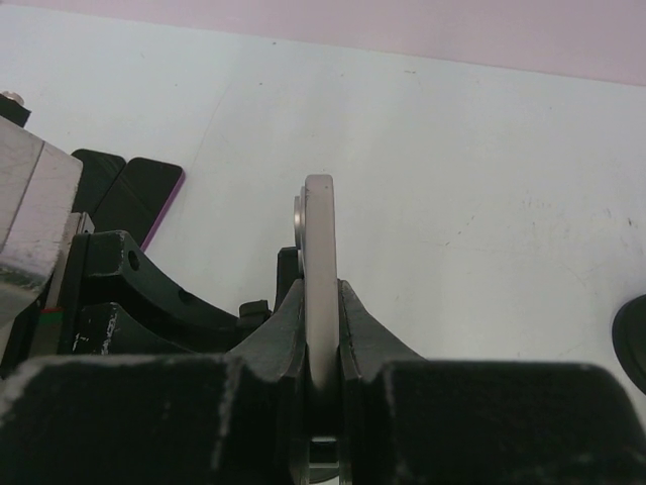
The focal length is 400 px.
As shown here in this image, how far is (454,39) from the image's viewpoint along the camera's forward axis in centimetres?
53.8

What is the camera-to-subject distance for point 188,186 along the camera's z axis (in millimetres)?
452

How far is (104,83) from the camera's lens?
53.8cm

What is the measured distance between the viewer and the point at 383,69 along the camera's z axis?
21.58 inches

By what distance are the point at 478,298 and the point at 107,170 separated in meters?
0.43

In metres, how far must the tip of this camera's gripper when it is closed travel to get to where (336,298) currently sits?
0.05

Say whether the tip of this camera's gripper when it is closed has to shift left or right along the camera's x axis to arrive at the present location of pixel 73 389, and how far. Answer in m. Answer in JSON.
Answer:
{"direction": "left", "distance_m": 0.021}

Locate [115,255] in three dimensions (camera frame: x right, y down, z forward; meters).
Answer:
(-0.074, 0.003, 0.137)

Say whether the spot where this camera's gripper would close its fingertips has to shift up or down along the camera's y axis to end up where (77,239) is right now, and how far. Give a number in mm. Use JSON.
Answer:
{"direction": "up", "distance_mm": 19}

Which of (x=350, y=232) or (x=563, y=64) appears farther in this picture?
(x=563, y=64)

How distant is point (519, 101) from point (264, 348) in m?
0.55

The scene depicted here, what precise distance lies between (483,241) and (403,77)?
0.874 feet

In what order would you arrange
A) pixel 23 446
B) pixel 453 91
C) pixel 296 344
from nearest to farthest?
pixel 23 446, pixel 296 344, pixel 453 91

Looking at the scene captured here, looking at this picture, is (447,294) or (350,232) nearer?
(447,294)

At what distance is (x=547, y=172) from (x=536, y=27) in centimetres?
20.0

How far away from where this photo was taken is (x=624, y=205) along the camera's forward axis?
0.43 metres

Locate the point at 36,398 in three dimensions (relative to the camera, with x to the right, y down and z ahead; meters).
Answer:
(-0.024, 0.013, 0.033)

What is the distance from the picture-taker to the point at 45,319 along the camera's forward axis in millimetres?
117

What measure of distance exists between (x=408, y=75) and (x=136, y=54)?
1.286 ft

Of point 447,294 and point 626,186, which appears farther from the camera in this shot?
point 626,186

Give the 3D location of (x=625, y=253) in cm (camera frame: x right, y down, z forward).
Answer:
(31.0, 0.8, 40.6)

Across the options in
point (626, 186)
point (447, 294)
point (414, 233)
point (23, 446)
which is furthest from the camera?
point (626, 186)

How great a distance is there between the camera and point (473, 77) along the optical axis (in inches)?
21.26

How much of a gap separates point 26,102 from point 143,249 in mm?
307

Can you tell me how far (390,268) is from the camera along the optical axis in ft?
1.31

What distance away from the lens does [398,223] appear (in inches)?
16.74

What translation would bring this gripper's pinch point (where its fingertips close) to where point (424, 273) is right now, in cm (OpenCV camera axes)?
(9.8, 1.1, 24.7)
